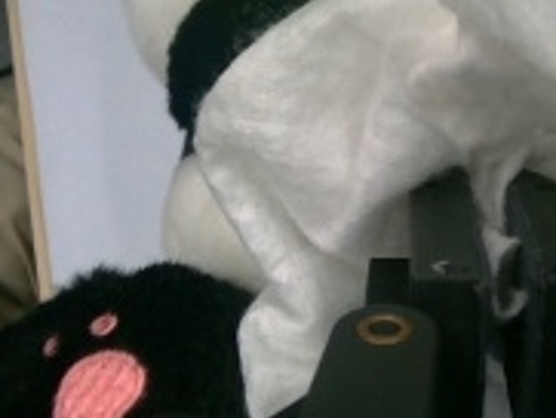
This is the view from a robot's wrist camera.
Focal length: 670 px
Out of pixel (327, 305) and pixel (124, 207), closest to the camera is pixel (327, 305).
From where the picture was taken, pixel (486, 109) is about 92 millimeters away.
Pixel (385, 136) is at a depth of 95 millimeters.
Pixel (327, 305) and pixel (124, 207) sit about 148 millimeters from each other.
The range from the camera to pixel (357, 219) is 97 millimeters.
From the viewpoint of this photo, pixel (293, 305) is 100 millimeters away.
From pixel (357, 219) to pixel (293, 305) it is 16 millimeters.
